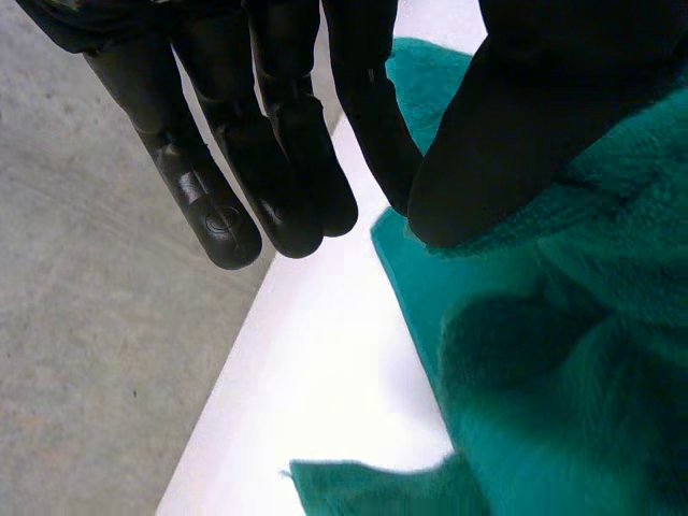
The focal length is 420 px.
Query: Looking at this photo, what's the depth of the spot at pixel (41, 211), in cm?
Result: approx. 55.5 cm
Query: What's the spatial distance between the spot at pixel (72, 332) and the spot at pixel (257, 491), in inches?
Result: approx. 14.2 in
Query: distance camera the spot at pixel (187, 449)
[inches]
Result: approx. 24.0 in
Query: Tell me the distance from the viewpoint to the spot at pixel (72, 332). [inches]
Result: approx. 22.2 in
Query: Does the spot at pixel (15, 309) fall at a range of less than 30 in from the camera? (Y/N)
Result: Y
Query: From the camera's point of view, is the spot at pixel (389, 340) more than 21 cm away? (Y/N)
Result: Y
